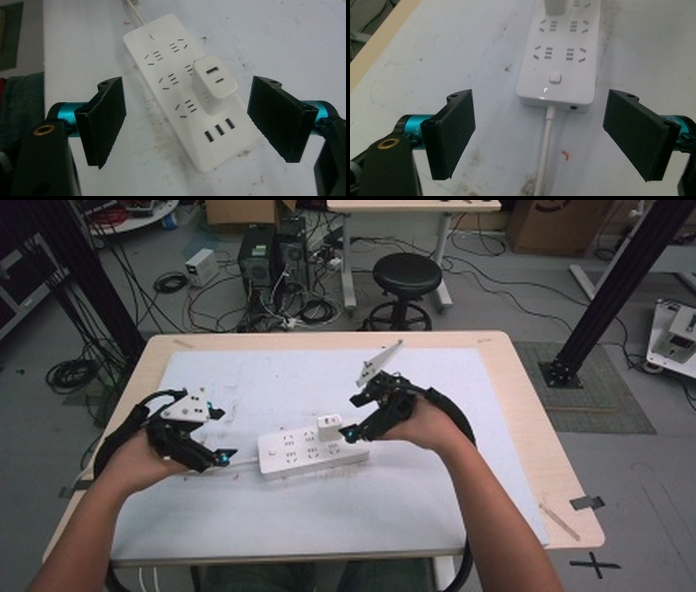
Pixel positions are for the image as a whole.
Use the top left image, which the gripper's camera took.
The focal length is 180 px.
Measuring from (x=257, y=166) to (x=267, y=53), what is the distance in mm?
164

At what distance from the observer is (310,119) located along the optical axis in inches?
2.94

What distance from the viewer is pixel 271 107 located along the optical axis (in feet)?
0.309

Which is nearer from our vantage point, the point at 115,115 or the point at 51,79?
the point at 115,115

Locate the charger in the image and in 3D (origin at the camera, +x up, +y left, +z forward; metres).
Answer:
[214, 86], at (0.011, -0.041, 0.176)

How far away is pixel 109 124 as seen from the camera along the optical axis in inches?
3.49

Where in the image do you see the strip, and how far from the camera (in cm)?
[184, 94], 21.7 cm

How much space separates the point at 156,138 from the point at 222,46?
171 mm

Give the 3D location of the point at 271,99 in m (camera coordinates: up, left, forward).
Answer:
(-0.001, -0.052, 0.094)

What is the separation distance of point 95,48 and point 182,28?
14.8cm

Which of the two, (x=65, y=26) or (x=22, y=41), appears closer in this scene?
(x=65, y=26)

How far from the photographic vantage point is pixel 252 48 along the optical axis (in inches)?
10.68

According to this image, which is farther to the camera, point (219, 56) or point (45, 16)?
point (45, 16)

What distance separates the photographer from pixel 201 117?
20.4cm

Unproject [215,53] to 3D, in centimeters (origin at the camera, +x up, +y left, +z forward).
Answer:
(6.8, -6.5, 27.2)

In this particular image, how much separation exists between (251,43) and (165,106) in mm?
174

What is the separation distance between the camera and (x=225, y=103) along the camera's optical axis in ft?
0.619

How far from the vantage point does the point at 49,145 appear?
0.195 feet

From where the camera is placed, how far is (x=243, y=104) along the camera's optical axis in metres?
0.206
